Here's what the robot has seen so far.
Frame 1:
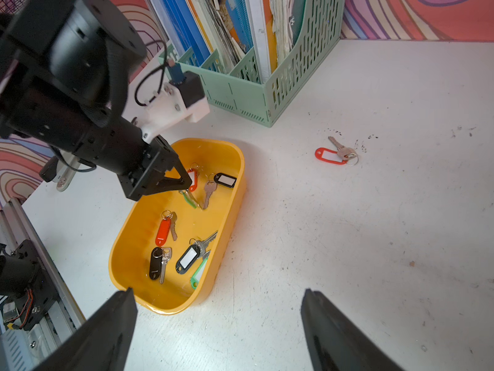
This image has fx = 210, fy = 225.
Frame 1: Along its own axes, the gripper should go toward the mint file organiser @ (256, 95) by 57 mm right and 56 mm up.
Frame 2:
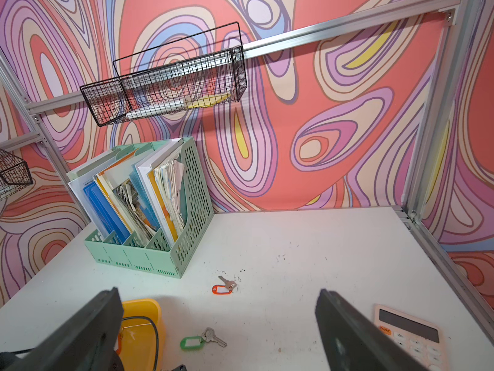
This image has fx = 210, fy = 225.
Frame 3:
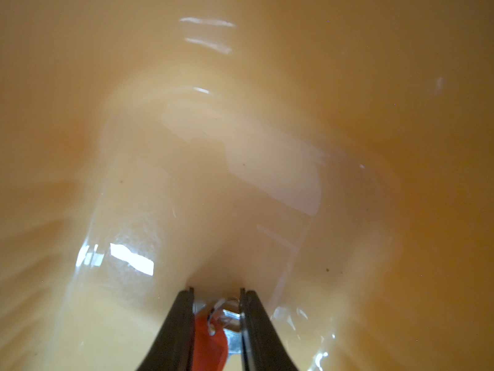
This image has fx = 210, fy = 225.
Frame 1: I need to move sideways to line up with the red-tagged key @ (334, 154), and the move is 180 mm right.
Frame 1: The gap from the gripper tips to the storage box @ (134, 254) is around 299 mm.
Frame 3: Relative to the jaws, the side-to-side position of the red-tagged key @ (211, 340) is 5 mm left.
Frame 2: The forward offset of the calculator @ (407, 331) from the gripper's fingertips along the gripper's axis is 148 mm.
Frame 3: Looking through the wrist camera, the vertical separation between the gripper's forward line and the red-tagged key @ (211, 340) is 13 mm down.
